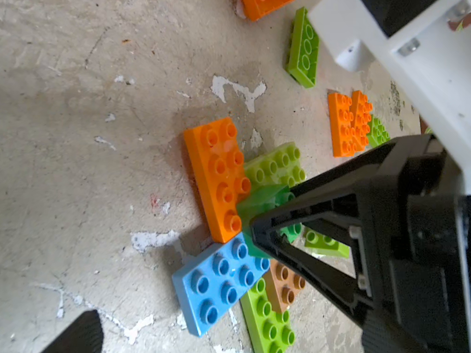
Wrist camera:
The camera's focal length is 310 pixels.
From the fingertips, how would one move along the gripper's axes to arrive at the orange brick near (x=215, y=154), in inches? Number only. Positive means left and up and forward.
[+0.5, +0.1, +4.0]
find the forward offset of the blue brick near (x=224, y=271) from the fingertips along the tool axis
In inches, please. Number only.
2.7
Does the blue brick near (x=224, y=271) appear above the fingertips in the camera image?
yes
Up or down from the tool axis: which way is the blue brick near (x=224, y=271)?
down
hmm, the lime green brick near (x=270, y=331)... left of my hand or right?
right
